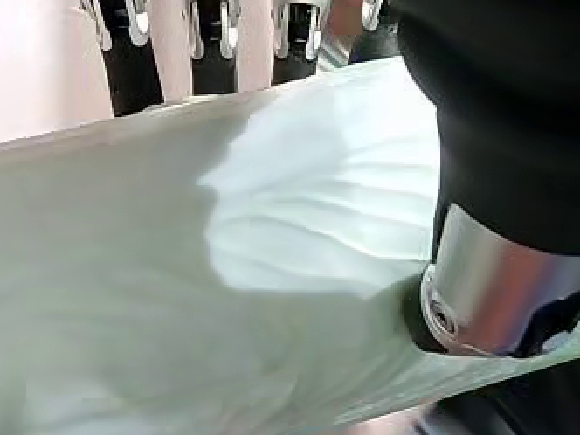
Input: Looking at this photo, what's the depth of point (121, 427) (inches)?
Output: about 4.3 inches
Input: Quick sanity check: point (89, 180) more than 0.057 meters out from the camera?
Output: yes
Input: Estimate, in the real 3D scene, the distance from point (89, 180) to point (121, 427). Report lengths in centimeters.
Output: about 4.8 centimeters
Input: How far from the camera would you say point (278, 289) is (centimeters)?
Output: about 10.6 centimeters
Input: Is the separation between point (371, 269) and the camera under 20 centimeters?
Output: yes
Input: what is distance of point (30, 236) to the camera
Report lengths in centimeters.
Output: about 10.3 centimeters
